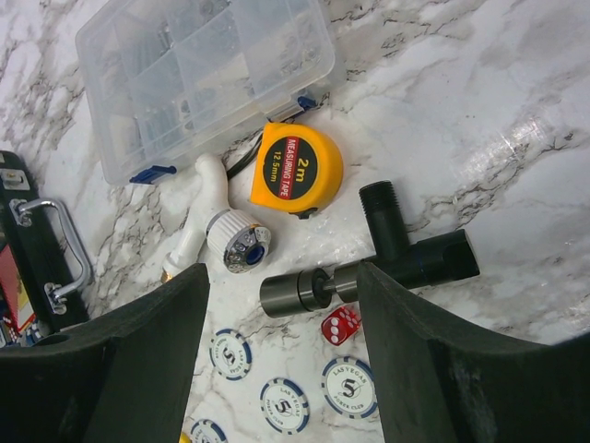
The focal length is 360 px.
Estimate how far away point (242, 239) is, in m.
0.234
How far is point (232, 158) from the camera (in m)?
0.277
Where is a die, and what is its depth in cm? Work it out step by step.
Location: (341, 325)
Opposite edges: (327, 339), (354, 311)
Apparent size = √((354 - 327)² + (339 - 311)²) = 39 px
Real size ≈ 2.5 cm
Distance = focal length · real size / apparent size = 360 · 2.5 / 39 = 23.1 cm
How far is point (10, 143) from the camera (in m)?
0.445
